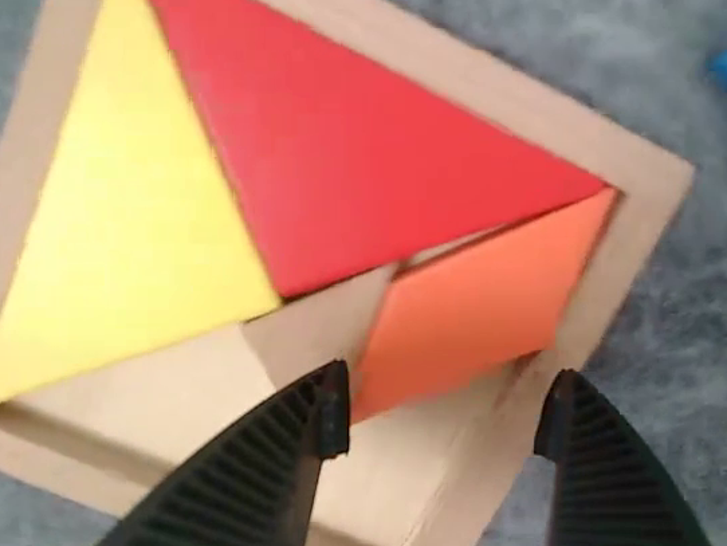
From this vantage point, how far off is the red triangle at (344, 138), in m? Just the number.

0.116

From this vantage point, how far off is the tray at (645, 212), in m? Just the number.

0.117

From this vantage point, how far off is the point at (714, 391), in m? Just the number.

0.134

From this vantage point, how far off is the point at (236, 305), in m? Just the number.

0.123

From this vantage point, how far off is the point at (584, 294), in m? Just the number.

0.121

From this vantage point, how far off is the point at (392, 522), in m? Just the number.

0.142

